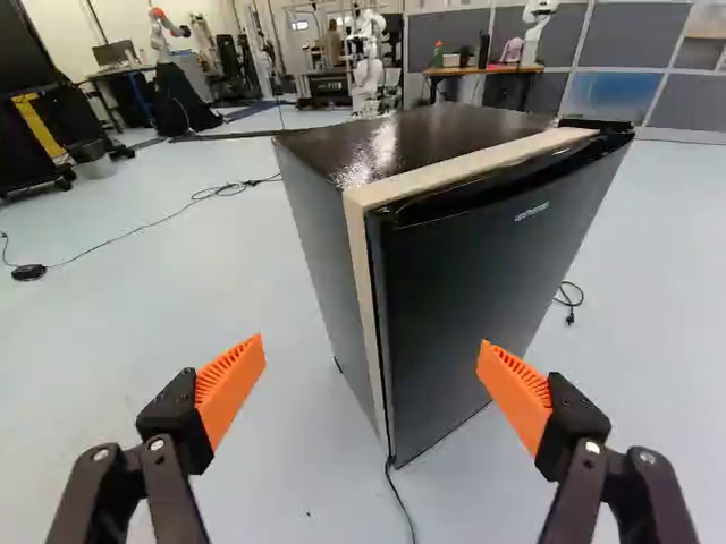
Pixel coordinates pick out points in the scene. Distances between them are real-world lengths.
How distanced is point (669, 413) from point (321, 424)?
113.2 centimetres

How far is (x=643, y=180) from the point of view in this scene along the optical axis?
2144 millimetres

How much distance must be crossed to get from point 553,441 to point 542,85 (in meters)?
3.832

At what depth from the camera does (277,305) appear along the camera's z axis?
1.310 m

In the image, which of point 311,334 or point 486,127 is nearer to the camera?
point 486,127

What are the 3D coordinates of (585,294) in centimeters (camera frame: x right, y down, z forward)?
(98.8, 4.9, 125.8)

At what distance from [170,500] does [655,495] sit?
6.14 inches

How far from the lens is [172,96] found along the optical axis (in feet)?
13.127

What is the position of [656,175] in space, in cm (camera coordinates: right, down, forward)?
(237.3, -91.7, 221.7)

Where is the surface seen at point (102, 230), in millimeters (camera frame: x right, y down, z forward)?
(-2110, -413, 2057)

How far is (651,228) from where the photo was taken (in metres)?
1.644

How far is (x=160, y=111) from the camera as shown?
413.5 cm

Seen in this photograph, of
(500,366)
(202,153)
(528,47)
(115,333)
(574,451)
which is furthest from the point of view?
(202,153)

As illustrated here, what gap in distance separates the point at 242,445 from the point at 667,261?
7.053 feet

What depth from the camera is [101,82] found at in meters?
4.726

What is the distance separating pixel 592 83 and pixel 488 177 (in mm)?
3681

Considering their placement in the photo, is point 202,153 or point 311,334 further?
point 202,153

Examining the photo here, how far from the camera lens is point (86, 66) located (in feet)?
14.163

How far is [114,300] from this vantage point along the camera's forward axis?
1.409 meters

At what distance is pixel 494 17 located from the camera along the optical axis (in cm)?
243.7

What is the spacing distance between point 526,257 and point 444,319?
0.574ft

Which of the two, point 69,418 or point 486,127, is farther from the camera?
point 69,418

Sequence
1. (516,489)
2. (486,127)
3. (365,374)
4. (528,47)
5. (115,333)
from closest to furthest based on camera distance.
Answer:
(486,127) → (365,374) → (516,489) → (115,333) → (528,47)
